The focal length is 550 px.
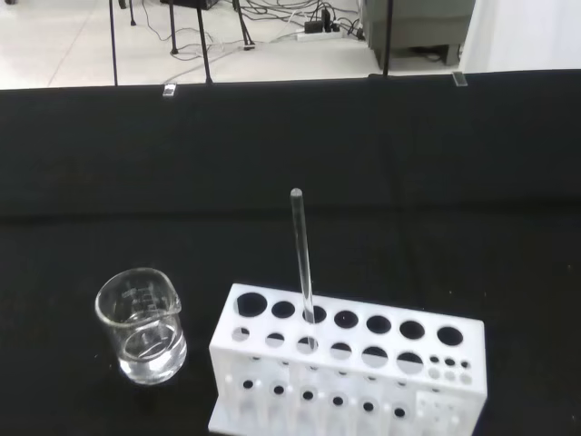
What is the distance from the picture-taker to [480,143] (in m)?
0.819

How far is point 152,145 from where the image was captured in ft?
2.730

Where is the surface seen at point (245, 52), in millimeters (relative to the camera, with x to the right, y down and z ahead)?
(-226, -791, 2638)

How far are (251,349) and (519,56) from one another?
1324 millimetres

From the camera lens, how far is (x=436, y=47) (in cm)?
253.2

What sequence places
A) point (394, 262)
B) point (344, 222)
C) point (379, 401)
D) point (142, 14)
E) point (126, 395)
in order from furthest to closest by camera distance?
point (142, 14) > point (344, 222) > point (394, 262) > point (126, 395) > point (379, 401)

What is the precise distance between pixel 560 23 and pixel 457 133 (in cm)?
68.1

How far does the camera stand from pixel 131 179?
77.5 cm

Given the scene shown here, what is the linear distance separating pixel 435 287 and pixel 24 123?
26.71 inches

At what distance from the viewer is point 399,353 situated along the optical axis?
460 millimetres

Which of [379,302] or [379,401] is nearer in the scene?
[379,401]

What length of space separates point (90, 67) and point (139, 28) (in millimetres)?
411

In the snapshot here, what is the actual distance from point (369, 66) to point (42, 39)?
5.311ft

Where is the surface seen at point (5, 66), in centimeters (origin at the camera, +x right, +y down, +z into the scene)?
(-132.1, -70.1, 257.5)

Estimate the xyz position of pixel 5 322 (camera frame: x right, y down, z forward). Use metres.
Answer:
(-0.309, 0.111, 0.602)

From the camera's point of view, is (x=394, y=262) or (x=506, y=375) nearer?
(x=506, y=375)

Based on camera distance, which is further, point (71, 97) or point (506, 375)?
point (71, 97)

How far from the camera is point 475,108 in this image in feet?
2.909

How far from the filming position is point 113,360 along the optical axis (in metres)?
0.564

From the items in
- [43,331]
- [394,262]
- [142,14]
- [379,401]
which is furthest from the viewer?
[142,14]

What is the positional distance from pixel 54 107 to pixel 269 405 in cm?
65.8

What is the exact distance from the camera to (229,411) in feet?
1.678

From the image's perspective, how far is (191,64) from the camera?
8.382ft
